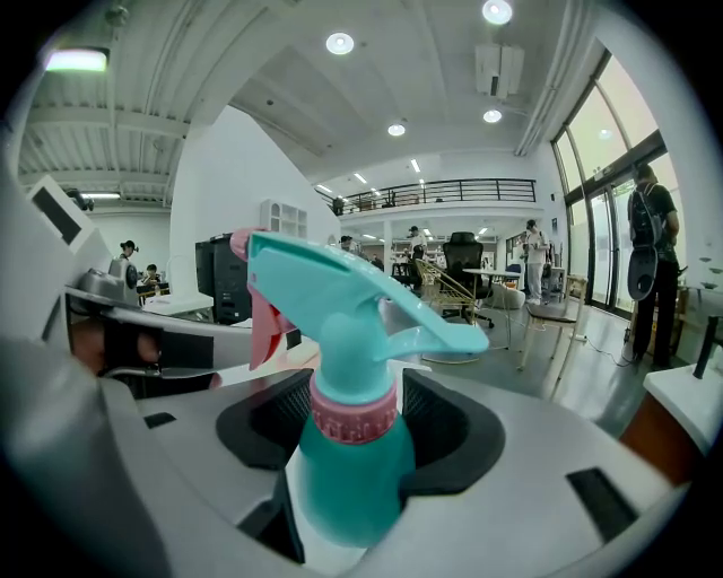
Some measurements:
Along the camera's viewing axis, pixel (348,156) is 557 cm out.
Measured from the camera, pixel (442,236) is 613 cm away.
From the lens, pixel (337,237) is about 477 cm away.
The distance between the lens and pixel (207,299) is 92 cm.
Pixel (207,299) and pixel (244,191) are 222 cm apart.
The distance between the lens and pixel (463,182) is 455 cm.
